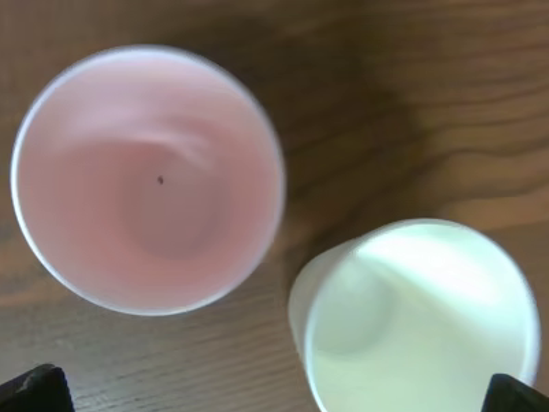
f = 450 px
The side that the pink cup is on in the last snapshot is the left.
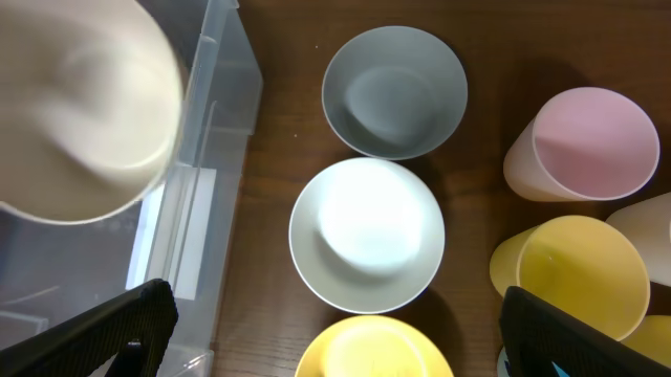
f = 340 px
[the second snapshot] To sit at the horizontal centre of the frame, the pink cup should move left.
